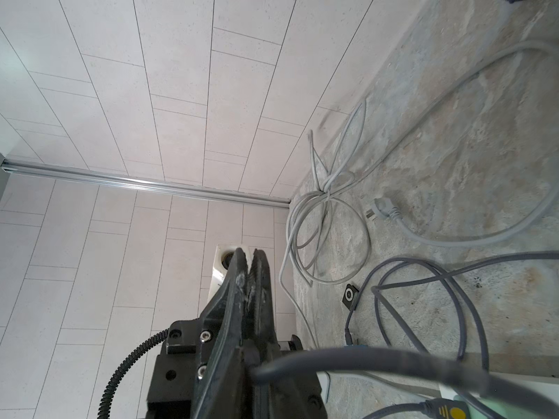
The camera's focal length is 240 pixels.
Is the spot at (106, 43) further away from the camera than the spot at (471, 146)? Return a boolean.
true
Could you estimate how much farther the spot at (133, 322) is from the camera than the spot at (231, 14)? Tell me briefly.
About 22.1 centimetres further away.
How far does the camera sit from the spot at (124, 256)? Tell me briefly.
68.9 centimetres from the camera.
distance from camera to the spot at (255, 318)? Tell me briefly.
Around 11.7 centimetres.
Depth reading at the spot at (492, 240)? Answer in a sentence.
The depth is 27.8 centimetres.
